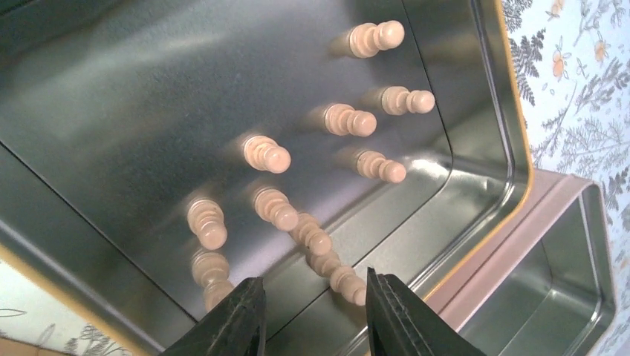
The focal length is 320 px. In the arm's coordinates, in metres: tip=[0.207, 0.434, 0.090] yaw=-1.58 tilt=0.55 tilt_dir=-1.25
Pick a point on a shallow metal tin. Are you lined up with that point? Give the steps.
Shallow metal tin: at (475, 97)
Spot straight below the gripper: (249, 214)
Error right in the image ≈ 0.118 m
Error up in the image ≈ 0.054 m
Image right, in the arm's axes = (cos(yaw), sin(yaw)) = (cos(-1.58), sin(-1.58)) = (-0.009, -1.000)
Image up, in the arm's axes = (-sin(yaw), cos(yaw)) = (1.000, -0.009)
Move = error right · image right + error up · image up = 0.118 · (-0.009, -1.000) + 0.054 · (1.000, -0.009) = (0.053, -0.118) m
New position = tip + move = (0.207, 0.434) + (0.053, -0.118) = (0.260, 0.316) m
Length of the move = √(0.053² + (-0.118)²) = 0.129 m
Lined up (within 0.02 m)? 0.129 ≥ 0.02, so no
